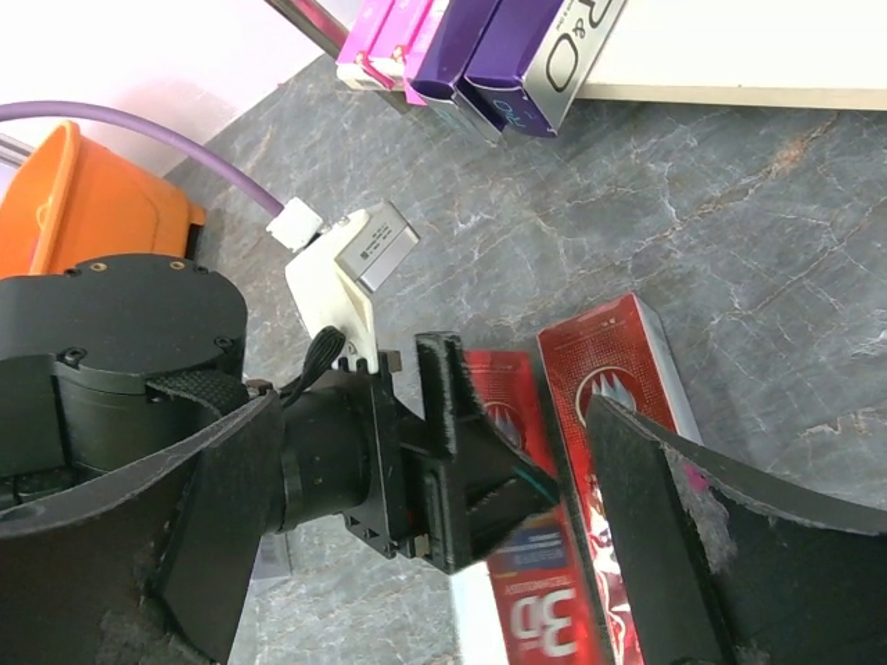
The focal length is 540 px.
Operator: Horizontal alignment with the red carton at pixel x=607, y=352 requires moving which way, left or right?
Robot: Going by the photo, right.
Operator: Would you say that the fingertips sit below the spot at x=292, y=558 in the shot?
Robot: No.
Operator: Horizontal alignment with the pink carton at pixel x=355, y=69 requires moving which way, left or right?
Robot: Going by the photo, left.
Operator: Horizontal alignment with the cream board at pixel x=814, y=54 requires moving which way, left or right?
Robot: Going by the photo, right.
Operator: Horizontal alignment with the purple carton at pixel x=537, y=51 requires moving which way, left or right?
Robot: Going by the photo, right.
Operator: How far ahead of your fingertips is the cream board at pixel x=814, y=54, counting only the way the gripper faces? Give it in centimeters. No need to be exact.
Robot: 15 cm more.
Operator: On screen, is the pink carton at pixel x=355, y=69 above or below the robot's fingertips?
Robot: The pink carton at pixel x=355, y=69 appears above the robot's fingertips in the image.
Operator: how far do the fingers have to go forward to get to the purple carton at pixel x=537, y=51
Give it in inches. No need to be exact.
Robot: It's 7 in.
